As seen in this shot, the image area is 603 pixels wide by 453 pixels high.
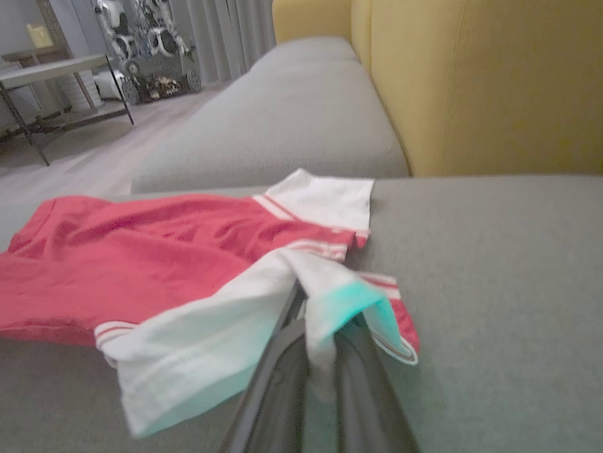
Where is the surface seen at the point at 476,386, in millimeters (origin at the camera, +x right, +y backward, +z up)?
(103, -178, -94)

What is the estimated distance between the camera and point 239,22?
3.396 meters

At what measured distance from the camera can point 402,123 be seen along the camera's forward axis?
0.705 metres

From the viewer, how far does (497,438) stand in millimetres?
155

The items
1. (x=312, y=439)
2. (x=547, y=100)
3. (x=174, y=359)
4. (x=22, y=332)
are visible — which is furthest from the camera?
(x=547, y=100)

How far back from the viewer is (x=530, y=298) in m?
0.224

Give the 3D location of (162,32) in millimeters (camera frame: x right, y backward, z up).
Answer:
(-1252, -3085, 1739)

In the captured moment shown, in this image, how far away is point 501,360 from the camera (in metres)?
0.189

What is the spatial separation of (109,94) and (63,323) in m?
3.798

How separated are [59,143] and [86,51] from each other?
1831mm

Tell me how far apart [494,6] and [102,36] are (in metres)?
4.211

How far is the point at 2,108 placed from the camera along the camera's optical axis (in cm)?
225.0

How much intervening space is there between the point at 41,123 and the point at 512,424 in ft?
10.501

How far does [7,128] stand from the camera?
2.302m

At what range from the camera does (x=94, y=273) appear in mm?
265

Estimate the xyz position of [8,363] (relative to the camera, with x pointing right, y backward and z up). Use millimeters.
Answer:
(-219, -238, -102)

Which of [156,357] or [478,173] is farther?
[478,173]

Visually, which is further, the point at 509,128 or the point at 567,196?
the point at 509,128

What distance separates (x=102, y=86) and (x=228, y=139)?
10.997ft

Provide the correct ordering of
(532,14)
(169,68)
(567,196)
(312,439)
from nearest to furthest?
1. (312,439)
2. (567,196)
3. (532,14)
4. (169,68)

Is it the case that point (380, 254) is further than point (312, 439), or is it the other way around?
point (380, 254)

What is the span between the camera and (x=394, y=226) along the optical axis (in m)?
0.317

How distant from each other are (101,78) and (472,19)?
3716 millimetres
